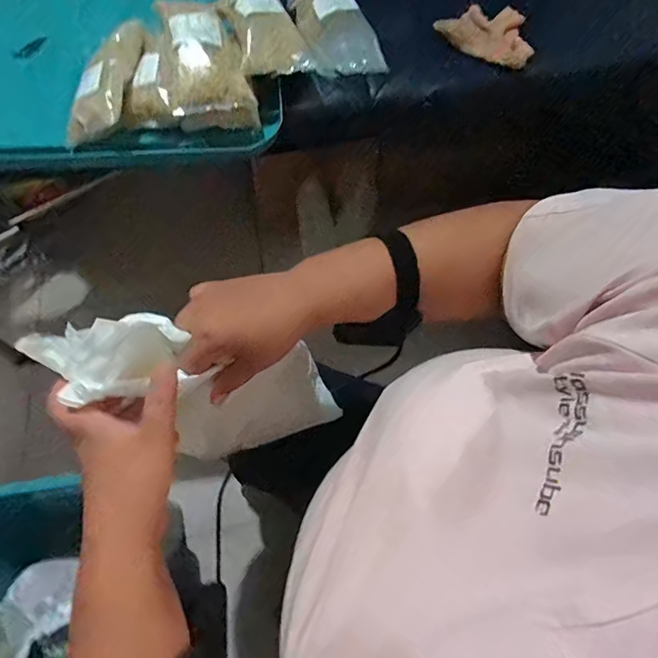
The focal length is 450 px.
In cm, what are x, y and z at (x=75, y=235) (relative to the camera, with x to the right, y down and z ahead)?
(-64.8, -24.1, 112.2)

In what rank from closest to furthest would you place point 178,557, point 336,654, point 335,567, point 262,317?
point 336,654
point 335,567
point 262,317
point 178,557

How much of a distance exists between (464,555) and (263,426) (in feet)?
0.96

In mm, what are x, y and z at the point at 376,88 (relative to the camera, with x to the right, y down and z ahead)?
(62, -317, 577)

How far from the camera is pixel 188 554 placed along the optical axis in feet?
3.10

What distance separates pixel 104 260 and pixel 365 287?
1026 mm

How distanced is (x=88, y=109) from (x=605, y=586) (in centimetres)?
57.3

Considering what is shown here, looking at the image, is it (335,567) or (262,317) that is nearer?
(335,567)

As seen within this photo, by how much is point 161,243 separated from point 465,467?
1.03 meters

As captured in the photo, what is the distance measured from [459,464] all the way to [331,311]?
0.16 metres

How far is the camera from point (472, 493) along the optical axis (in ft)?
0.87

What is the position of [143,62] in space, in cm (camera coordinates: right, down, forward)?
(-21.2, -30.4, 49.2)

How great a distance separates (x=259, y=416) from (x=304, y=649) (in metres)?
0.23

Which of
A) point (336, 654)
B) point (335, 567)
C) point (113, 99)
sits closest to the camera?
point (336, 654)

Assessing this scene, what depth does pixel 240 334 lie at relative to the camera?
37.9 centimetres

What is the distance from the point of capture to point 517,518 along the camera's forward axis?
22.9cm

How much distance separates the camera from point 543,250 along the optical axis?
32.2cm

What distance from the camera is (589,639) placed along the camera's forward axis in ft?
0.59

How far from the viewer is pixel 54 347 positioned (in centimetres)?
35.6

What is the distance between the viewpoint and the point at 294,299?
383 millimetres

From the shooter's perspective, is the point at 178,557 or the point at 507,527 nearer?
the point at 507,527

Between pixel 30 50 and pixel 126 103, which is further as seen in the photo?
pixel 30 50

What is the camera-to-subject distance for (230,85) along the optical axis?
0.48m
